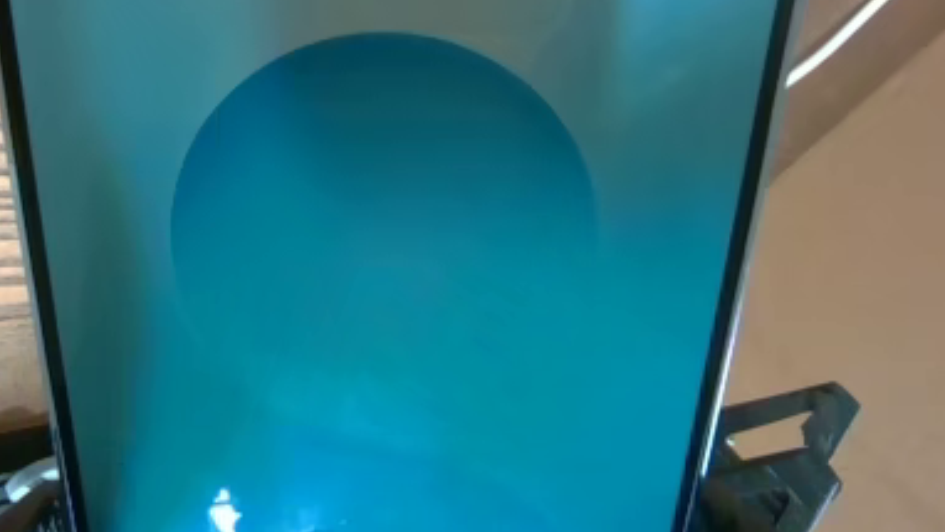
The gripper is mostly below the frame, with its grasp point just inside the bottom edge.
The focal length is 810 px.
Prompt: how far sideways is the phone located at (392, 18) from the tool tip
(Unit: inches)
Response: Right 0.1in

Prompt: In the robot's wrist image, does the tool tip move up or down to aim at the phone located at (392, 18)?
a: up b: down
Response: a

